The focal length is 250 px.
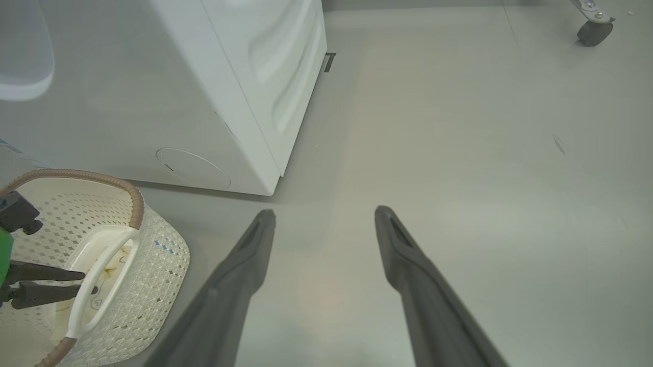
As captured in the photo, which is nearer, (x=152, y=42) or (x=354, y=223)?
(x=152, y=42)

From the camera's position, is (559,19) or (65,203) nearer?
(65,203)

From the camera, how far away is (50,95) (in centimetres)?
28.2

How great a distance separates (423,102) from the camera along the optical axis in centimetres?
52.1

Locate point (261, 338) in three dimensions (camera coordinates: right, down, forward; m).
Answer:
(-0.086, 0.207, 0.325)

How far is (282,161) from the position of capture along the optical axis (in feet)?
1.408

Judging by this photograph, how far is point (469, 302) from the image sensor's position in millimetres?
314

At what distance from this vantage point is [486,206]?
385 mm

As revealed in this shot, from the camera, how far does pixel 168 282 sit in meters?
0.336

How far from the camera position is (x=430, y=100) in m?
0.522

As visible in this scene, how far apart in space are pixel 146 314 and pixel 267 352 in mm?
159

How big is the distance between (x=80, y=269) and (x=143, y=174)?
0.656 feet

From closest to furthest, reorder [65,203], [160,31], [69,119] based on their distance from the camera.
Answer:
[160,31]
[69,119]
[65,203]

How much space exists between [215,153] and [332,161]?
21.1 centimetres

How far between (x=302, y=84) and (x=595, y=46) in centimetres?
69.2

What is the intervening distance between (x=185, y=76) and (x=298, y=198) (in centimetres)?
25.8

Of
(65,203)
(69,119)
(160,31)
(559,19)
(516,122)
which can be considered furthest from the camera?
(559,19)

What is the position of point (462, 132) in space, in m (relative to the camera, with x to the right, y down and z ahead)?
(0.255, -0.092, 0.466)

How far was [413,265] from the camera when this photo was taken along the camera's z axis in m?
0.078

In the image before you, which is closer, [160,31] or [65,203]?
[160,31]

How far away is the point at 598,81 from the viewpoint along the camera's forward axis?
0.489 meters

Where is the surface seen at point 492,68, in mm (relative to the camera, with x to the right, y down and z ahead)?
(372, -254, 549)

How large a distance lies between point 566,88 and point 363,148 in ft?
1.445
